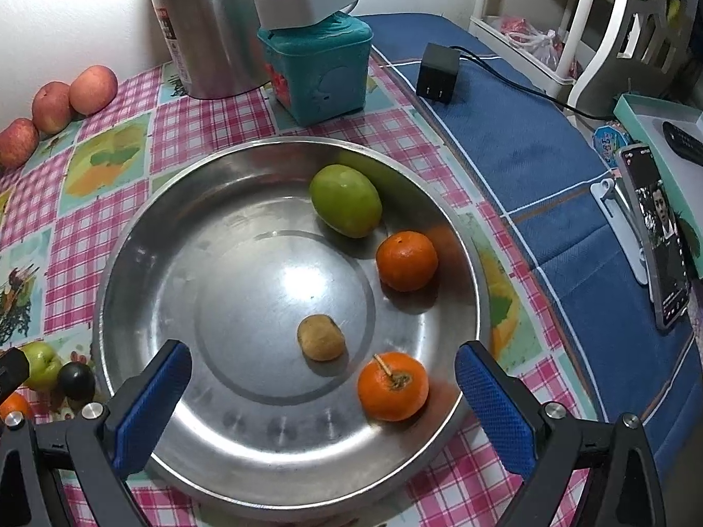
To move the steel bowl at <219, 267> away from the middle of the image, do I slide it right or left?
left
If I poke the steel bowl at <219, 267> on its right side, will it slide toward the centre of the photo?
no
